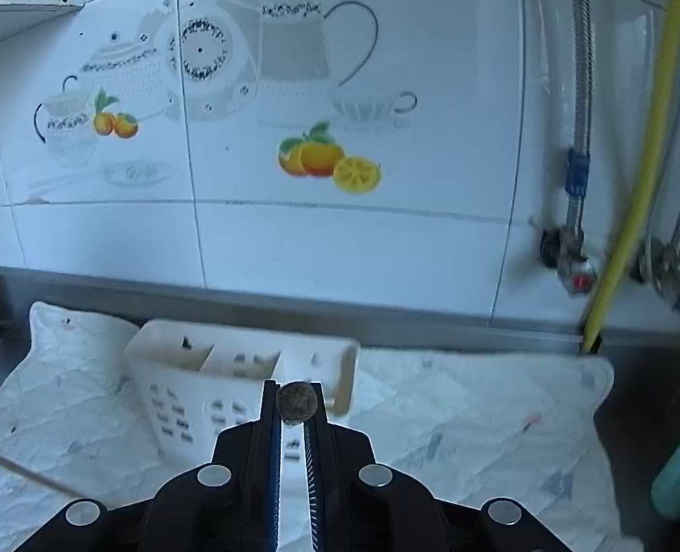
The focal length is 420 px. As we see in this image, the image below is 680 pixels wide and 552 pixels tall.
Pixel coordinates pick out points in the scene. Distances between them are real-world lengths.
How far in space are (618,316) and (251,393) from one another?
403 millimetres

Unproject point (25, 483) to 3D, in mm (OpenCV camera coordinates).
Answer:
(-328, 223, 315)

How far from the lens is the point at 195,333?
368 millimetres

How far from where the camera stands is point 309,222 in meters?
0.429

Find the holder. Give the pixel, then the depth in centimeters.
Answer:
(218, 393), 31.0 centimeters

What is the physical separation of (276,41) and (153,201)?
22.7cm

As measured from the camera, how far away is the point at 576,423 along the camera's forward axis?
1.411 ft

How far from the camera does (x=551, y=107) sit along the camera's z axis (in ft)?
1.104

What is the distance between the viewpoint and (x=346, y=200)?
1.354 feet

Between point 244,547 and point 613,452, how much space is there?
508mm

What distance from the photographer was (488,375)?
42.9cm

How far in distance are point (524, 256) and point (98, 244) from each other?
51.1 cm

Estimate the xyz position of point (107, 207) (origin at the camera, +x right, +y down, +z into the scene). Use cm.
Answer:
(-28.2, -8.7, 45.6)

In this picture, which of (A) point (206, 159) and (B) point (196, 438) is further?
(A) point (206, 159)

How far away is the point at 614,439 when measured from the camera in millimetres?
414

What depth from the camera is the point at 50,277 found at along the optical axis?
51.3 cm

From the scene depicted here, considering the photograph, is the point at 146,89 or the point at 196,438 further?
the point at 146,89
